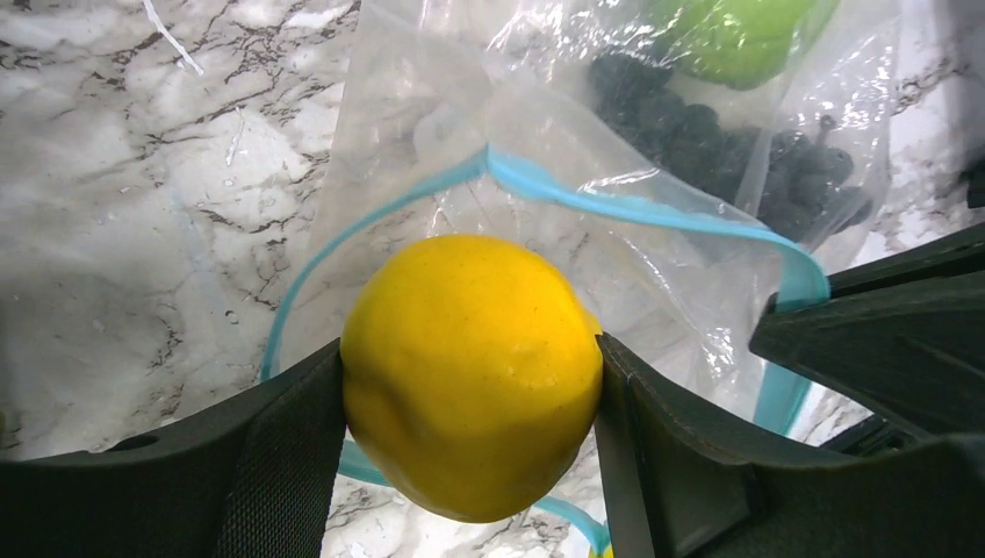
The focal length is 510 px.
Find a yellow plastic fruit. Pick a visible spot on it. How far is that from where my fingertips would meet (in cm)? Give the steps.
Where the fingertips would meet: at (472, 348), depth ≈ 14.9 cm
Yellow plastic fruit: at (469, 349), depth ≈ 10.9 cm
Ahead = object depth − fingertip depth = 10.9 − 14.9 = -4.0 cm
Right of the fingertips ≈ 0.1 cm
Down from the fingertips ≈ -0.5 cm
Distance = √(ahead² + right² + down²) = √((-4.0)² + 0.1² + (-0.5)²) = 4.0 cm
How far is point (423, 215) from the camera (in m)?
0.203
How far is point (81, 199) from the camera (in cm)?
16.2
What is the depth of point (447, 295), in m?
0.114
